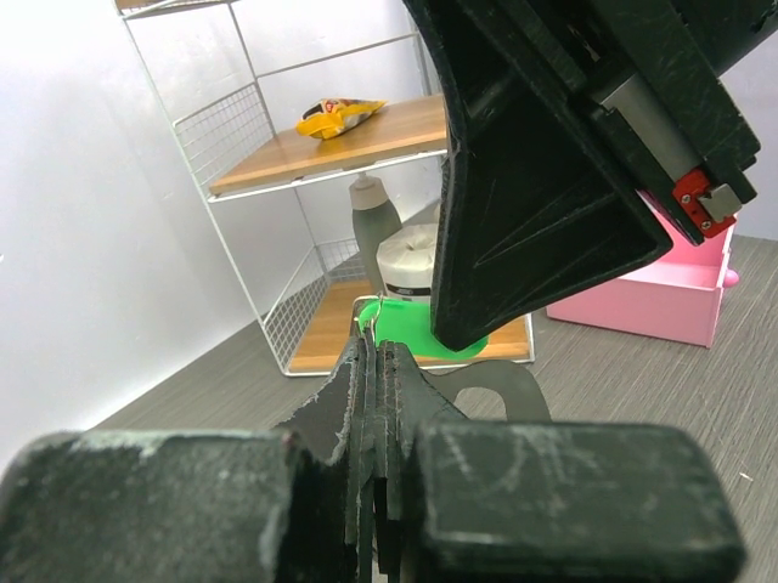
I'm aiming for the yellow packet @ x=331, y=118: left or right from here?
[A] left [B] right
[A]
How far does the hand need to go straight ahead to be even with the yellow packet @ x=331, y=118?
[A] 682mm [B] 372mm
[B]
